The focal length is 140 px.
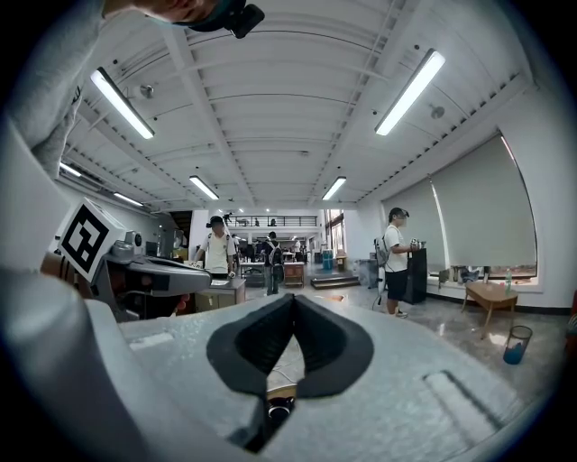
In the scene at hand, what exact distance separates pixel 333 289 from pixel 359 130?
3926 millimetres

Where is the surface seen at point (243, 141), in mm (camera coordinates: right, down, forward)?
(-817, -1477, 2101)

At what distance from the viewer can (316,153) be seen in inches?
98.60

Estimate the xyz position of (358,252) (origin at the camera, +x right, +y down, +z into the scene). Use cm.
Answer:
(263.0, 102.3, 496.5)

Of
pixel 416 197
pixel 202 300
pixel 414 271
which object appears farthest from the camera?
pixel 416 197

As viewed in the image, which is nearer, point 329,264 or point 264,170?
point 264,170

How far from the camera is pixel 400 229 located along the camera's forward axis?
124.60 inches

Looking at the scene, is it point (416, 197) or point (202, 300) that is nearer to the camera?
point (202, 300)

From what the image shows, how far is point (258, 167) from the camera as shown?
114.92 inches

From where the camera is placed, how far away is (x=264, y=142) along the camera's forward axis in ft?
7.116

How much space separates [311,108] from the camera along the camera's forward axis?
1532mm

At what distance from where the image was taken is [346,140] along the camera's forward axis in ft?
6.101

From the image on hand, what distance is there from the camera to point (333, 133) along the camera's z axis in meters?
1.960

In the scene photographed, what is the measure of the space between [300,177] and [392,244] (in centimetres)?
261.3

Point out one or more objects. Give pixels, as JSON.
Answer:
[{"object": "teapot", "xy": [276, 411]}]

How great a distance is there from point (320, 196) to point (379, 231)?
2201 millimetres

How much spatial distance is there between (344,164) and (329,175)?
20.10 inches

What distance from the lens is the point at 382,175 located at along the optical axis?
3.110 m
